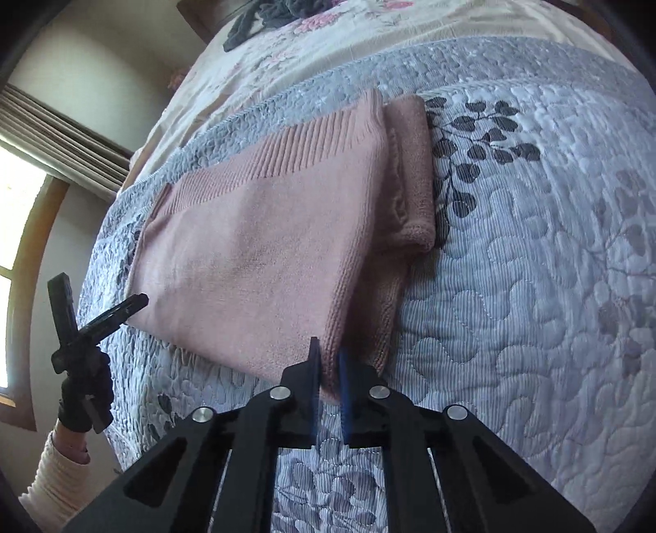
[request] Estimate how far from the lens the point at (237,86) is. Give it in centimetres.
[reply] About 48.4 centimetres.
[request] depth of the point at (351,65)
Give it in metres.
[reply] About 0.288 metres.
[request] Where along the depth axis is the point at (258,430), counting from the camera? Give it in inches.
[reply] About 2.4 inches.
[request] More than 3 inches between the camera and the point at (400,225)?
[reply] Yes.
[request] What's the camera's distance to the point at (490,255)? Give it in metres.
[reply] About 0.129 metres.
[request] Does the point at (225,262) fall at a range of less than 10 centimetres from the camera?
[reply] No.
